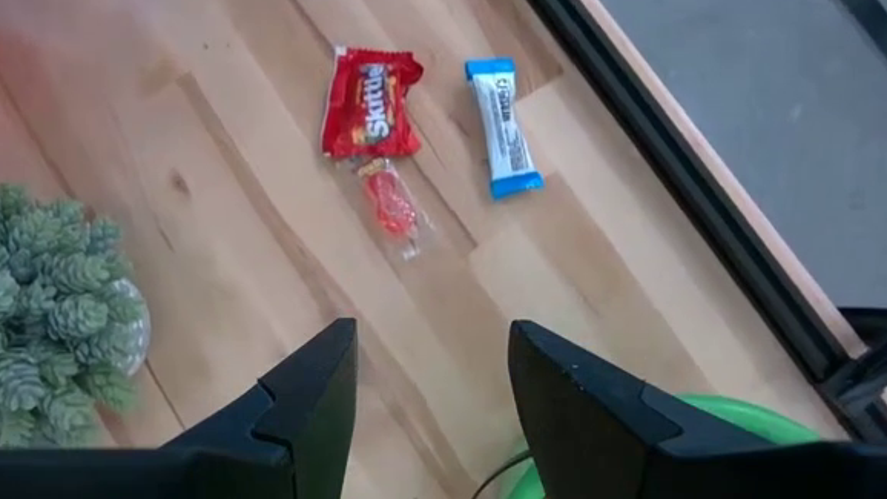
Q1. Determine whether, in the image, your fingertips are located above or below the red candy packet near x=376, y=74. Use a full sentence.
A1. In the image, the fingertips are below the red candy packet near x=376, y=74.

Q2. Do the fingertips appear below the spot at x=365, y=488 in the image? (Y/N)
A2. N.

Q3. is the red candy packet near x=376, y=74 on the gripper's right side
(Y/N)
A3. N.

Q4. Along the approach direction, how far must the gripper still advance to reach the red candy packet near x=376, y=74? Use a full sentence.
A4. The red candy packet near x=376, y=74 lies ahead of the gripper tips, along the gripper axis, by 25.9cm.

